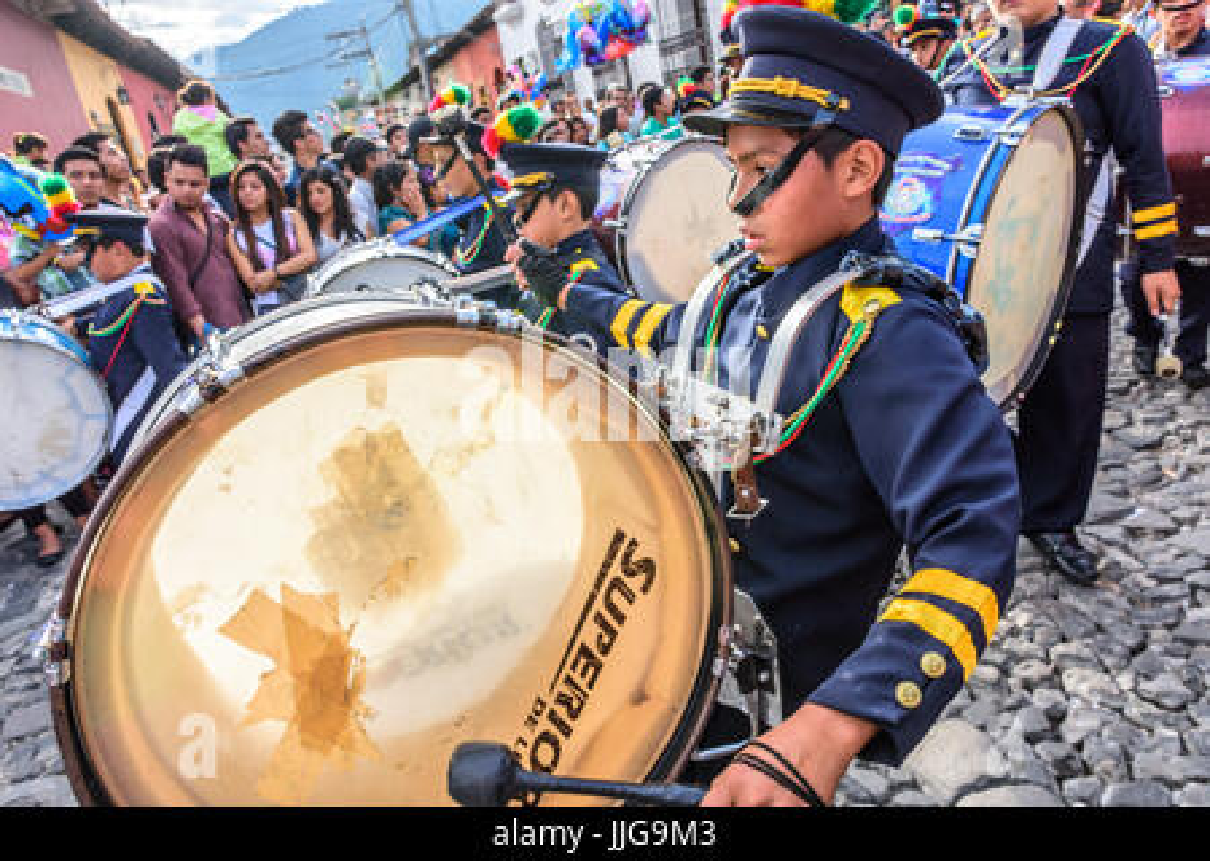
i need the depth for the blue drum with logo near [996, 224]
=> 166 centimeters.
